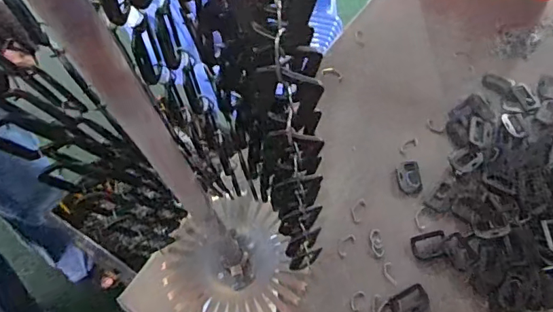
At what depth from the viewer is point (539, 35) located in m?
0.98

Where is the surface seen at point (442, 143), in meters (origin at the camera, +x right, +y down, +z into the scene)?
(0.309, -0.024, 0.895)

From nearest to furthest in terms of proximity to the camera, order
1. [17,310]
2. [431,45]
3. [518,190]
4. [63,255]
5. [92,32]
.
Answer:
[92,32] < [518,190] < [431,45] < [17,310] < [63,255]

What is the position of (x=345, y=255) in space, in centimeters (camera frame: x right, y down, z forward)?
(11.7, 16.3, 81.5)

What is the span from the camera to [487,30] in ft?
3.32

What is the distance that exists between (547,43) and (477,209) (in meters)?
0.42

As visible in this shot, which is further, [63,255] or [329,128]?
[63,255]

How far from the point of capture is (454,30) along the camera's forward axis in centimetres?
103.1

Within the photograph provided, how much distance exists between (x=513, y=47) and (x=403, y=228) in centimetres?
46.8

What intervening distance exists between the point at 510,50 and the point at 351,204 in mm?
483

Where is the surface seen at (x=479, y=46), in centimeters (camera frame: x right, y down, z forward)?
(42.6, -22.9, 100.4)

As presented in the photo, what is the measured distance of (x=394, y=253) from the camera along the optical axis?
2.661ft

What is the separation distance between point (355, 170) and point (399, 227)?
12.5cm

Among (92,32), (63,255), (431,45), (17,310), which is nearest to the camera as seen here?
(92,32)

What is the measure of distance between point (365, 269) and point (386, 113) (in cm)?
31.7

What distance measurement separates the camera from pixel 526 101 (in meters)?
0.92

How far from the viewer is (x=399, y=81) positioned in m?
1.00

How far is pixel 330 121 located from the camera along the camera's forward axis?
3.017ft

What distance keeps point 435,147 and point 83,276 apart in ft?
3.37

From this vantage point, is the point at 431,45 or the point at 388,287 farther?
the point at 431,45

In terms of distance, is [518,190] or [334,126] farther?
[334,126]

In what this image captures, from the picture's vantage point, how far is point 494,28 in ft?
3.31

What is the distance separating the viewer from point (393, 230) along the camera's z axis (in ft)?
2.71
